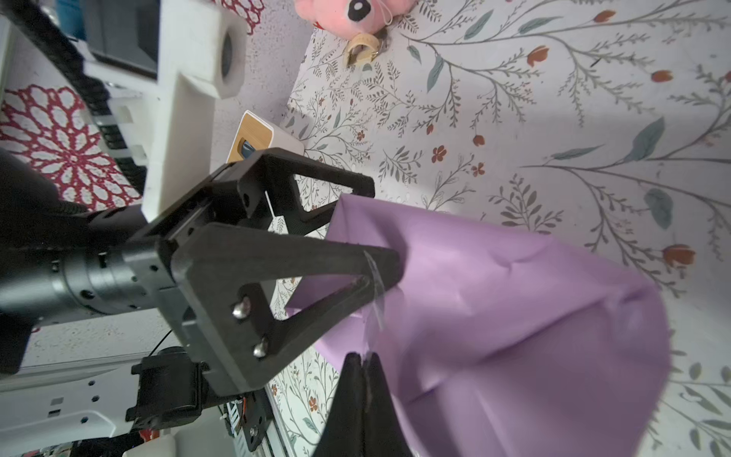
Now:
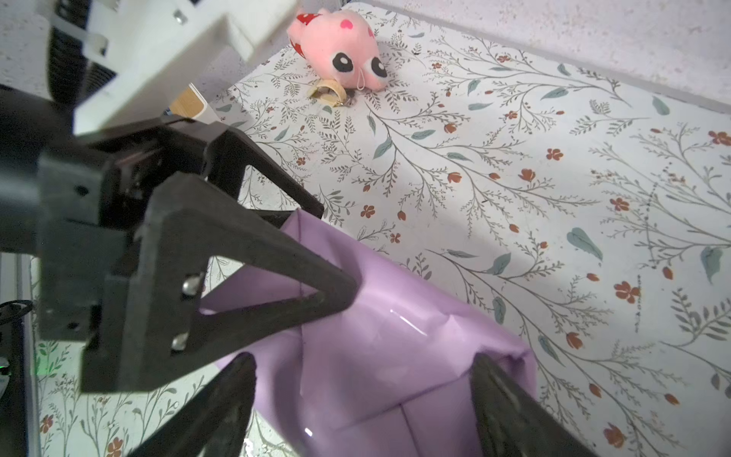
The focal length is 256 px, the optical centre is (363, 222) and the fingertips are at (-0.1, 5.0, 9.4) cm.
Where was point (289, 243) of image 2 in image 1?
[308, 245]
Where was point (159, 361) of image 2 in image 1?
[253, 367]
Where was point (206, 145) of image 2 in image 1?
[237, 183]
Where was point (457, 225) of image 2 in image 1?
[559, 117]
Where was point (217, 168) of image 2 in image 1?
[274, 190]
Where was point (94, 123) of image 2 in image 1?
[154, 211]
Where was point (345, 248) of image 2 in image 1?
[387, 219]
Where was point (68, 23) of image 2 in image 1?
[117, 150]
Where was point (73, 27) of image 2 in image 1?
[121, 151]
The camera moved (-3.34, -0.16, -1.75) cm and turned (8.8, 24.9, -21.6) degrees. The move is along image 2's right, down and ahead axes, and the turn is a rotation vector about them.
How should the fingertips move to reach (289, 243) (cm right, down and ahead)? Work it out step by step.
In image 1: (308, 245)
Lens distortion: small
Without the rotation = (308, 245) rotated by (-8.8, -24.9, 21.6) degrees = (155, 243)
Parallax in x = 155 − 289 = -134 px
Pixels from centre = 155 − 363 = -208 px
Depth = (focal length × move right − pixels from centre × move ahead) / parallax = (256 × (-3.34) − (-208) × (-1.75)) / (-134) = (-855.04 − 364) / (-134) = -1219.04 / (-134) = 9.1 cm
Right of the camera = (x − centre x) × depth / focal length = (289 − 363) × 9.1 / 256 = -2.6 cm
Down from the camera = (y − centre y) × depth / focal length = (243 − 222) × 9.1 / 256 = 0.7 cm
Offset = (right, down, depth) − fingertips = (-2.6, 0.7, 9.1) − (-0.1, 5.0, 9.4) = (-2.5, -4.3, -0.3) cm
Between the fingers? no
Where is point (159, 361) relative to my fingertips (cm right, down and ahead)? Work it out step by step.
In image 1: (253, 367)
Lens distortion: small
Without the rotation = (253, 367) rotated by (-8.8, -24.9, 21.6) degrees = (-51, 399)
Parallax in x = -51 − 159 = -210 px
Pixels from centre = -51 − 363 = -414 px
Depth = (focal length × move right − pixels from centre × move ahead) / parallax = (256 × (-3.34) − (-414) × (-1.75)) / (-210) = (-855.04 − 724.5) / (-210) = -1579.54 / (-210) = 7.5 cm
Right of the camera ≈ -6.0 cm
Down from the camera ≈ 3.9 cm
Offset = (right, down, depth) − fingertips = (-6.0, 3.9, 7.5) − (-0.1, 5.0, 9.4) = (-5.9, -1.1, -1.9) cm
Between the fingers? no
